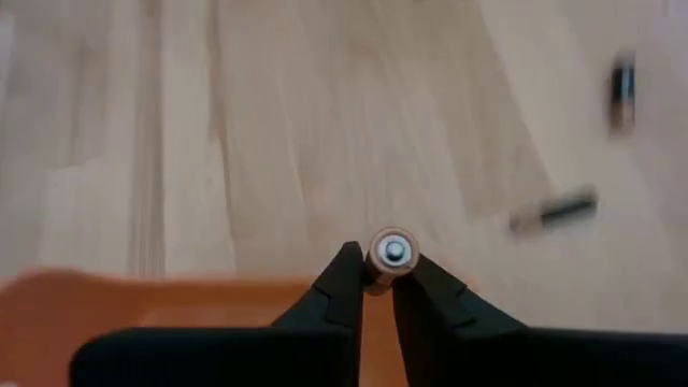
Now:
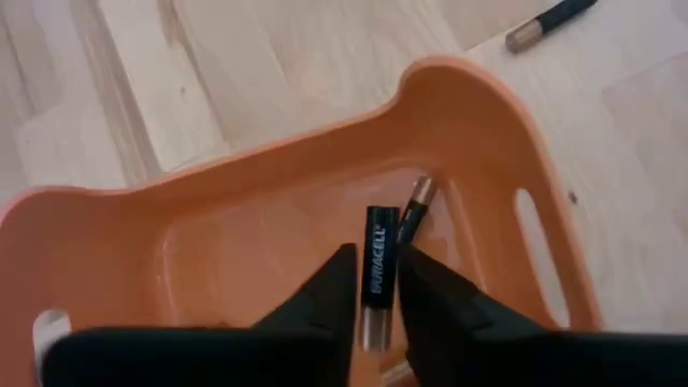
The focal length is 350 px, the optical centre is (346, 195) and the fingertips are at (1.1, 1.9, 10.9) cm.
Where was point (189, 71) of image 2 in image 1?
[220, 165]
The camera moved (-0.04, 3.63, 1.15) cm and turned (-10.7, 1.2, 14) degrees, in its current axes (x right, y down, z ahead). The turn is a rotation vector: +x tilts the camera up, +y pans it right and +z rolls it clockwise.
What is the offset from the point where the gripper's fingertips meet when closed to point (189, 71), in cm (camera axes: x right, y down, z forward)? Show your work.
Match in image 1: (220, 165)
Lens distortion: small
Without the rotation = (220, 165) rotated by (10.7, -1.2, -14) degrees = (197, 131)
Shift in y = 131 - 71 = 60 px
Pixels from centre = 131 - 195 = -64 px
Depth = (focal length * move down - pixels from centre * move ahead) / shift = (350 * 3.63 - (-64) * 1.15) / 60 = (1270.5 - (-73.6)) / 60 = 1344.1 / 60 = 22.4 cm
Right of the camera = (x - centre x) * depth / focal length = (189 - 346) * 22.4 / 350 = -10.0 cm
Down from the camera = (y - centre y) * depth / focal length = (71 - 195) * 22.4 / 350 = -7.9 cm
From the fingertips = (right, down, depth) - fingertips = (-10.0, -7.9, 22.4) - (1.1, 1.9, 10.9) = (-11.1, -9.8, 11.5) cm
Between the fingers? no
